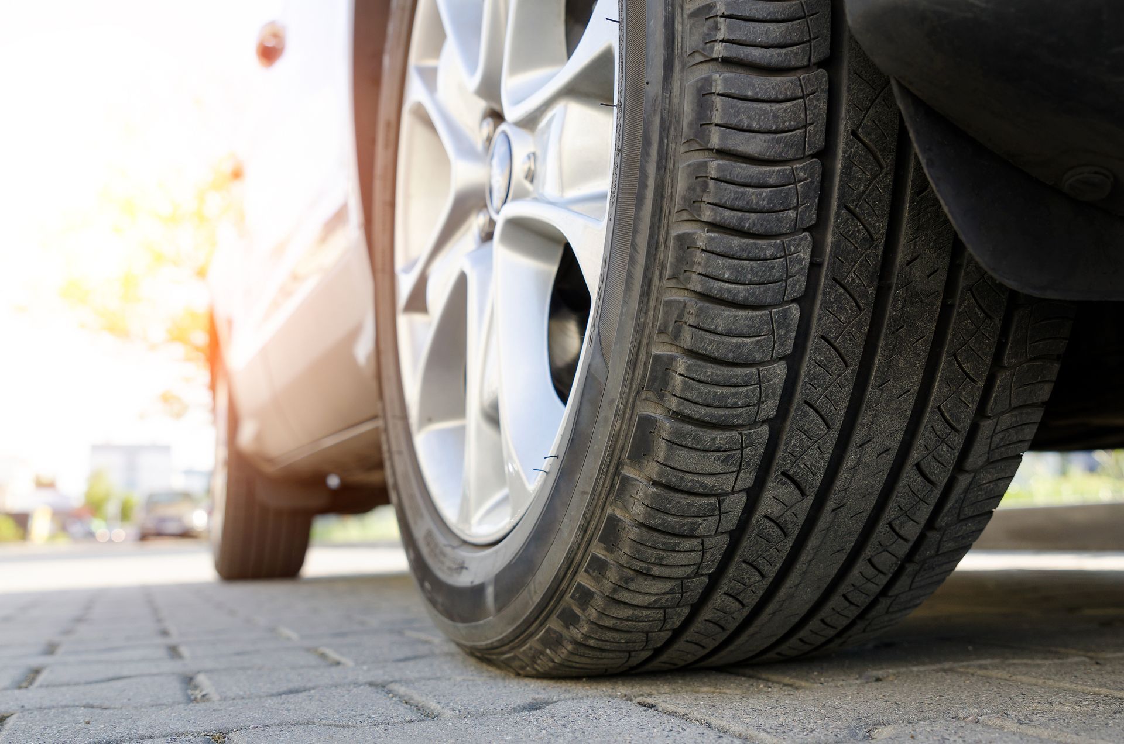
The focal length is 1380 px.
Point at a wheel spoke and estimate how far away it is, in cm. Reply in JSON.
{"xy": [481, 403], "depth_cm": 82.2}
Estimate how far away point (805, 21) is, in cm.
60.2
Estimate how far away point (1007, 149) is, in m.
0.556
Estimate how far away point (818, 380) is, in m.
0.612
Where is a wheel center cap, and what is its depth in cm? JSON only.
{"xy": [499, 173], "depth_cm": 80.9}
